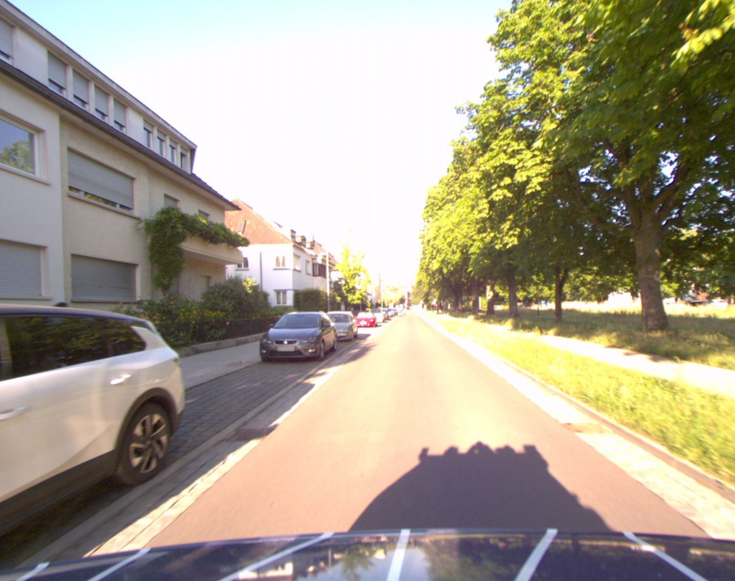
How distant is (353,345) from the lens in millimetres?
18975

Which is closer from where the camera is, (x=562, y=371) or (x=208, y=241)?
(x=562, y=371)

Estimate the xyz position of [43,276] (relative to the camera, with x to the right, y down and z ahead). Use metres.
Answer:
(-8.42, -0.33, 12.31)

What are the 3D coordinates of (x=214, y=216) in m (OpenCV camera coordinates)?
(-7.65, -3.73, 23.31)

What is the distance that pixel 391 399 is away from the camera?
765 cm

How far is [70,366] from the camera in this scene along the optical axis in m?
3.60

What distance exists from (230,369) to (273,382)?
7.99ft

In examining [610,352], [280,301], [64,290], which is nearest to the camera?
[610,352]

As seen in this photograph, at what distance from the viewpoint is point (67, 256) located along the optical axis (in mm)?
13326

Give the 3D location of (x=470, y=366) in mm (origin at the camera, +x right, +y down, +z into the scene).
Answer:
(2436, 1780, 9784)

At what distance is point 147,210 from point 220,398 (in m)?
11.7

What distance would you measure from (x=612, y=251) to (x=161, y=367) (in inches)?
708

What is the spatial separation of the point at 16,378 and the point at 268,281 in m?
35.1

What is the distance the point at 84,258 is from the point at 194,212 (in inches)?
301

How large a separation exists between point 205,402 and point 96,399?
4.70 metres

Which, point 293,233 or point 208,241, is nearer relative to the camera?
point 208,241

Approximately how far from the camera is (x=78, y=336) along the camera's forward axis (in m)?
3.79

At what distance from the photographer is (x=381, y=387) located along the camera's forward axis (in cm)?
883

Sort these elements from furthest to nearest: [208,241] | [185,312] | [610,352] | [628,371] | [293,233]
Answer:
[293,233] > [208,241] > [185,312] > [610,352] > [628,371]

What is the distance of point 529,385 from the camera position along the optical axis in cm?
759

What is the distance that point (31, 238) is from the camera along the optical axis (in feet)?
39.2

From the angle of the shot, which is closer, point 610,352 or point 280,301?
point 610,352

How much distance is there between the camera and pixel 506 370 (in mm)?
9194
